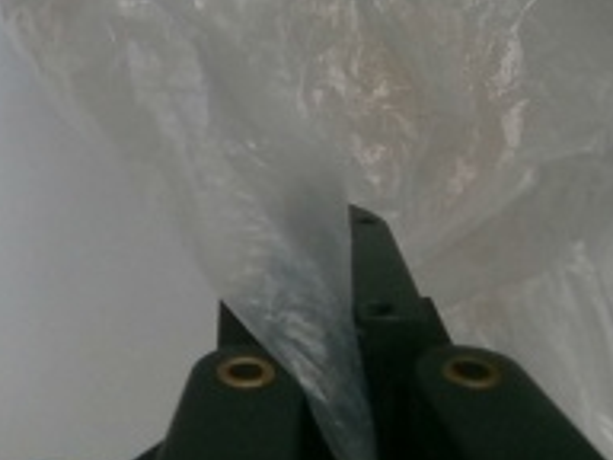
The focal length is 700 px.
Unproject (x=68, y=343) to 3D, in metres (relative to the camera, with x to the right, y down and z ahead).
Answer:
(-0.079, 0.037, 0.223)

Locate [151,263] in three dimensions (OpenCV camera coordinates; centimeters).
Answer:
(-5.6, 1.2, 24.6)

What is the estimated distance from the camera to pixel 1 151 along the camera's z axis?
0.258m

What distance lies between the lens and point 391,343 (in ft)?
0.275

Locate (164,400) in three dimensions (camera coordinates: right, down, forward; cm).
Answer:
(-4.6, 5.5, 22.0)

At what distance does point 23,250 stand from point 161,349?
0.202 feet

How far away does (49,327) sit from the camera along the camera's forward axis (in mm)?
225

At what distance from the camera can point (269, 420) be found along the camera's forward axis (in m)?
0.067

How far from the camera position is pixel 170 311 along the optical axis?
23.7cm

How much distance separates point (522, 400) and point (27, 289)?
7.82 inches

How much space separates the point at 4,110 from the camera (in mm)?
270

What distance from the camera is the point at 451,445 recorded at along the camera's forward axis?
65 mm

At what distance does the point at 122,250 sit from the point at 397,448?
185mm

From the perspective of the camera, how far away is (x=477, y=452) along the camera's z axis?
2.45 inches

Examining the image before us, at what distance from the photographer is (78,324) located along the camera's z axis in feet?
0.747
